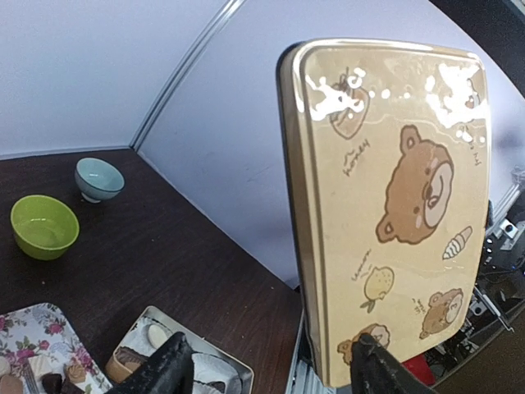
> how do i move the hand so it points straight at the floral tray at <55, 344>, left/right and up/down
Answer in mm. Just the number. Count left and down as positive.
[+266, +168]
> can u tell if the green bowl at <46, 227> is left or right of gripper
left
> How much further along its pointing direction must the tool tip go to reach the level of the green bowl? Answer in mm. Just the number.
233
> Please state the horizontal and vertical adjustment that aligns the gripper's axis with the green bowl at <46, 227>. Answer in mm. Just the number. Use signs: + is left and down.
[+364, +89]
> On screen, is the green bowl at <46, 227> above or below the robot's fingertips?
above
